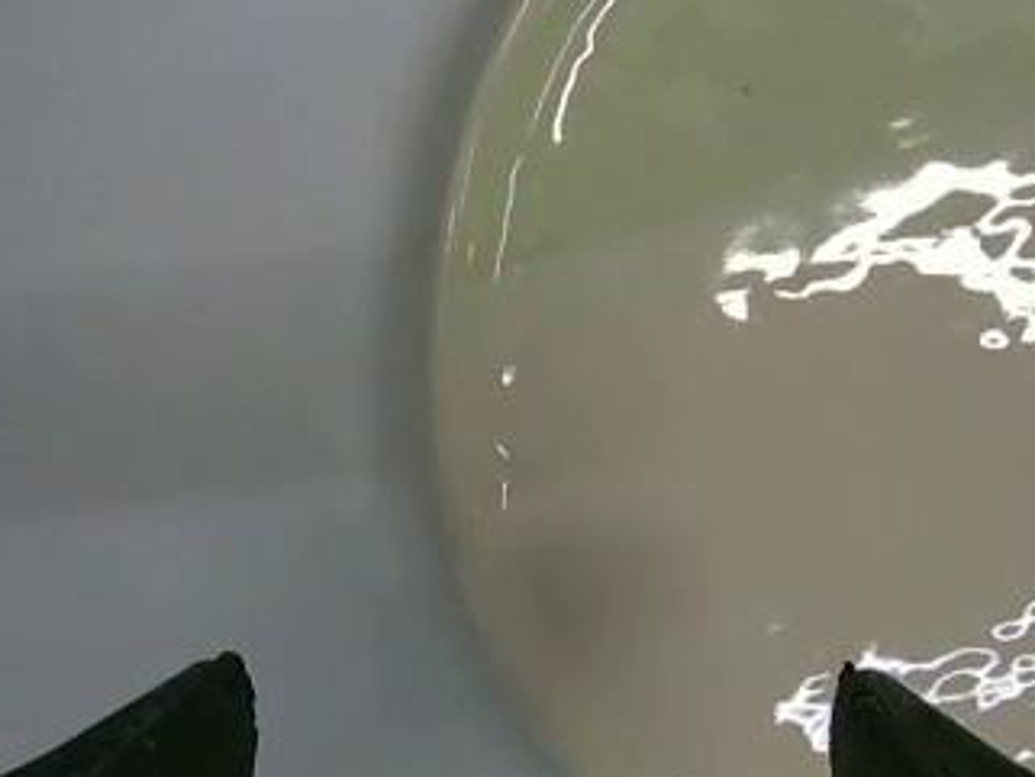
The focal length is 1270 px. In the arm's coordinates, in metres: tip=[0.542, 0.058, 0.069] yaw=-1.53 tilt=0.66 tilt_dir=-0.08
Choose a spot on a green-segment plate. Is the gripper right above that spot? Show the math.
Green-segment plate: at (1014, 375)
Spot straight below the gripper: (532, 595)
Error right in the picture ≈ 0.073 m
Error up in the picture ≈ 0.032 m
Picture right, in the arm's axes = (cos(yaw), sin(yaw)) = (cos(-1.53), sin(-1.53)) = (0.041, -0.999)
Picture up, in the arm's axes = (-sin(yaw), cos(yaw)) = (0.999, 0.041)
Move = error right × picture right + error up × picture up = 0.073 × (0.041, -0.999) + 0.032 × (0.999, 0.041) = (0.035, -0.072) m
New position = tip + move = (0.542, 0.058) + (0.035, -0.072) = (0.577, -0.014) m
Length of the move = √(0.035² + (-0.072)²) = 0.080 m
Lined up (within 0.02 m)? 0.080 ≥ 0.02, so no
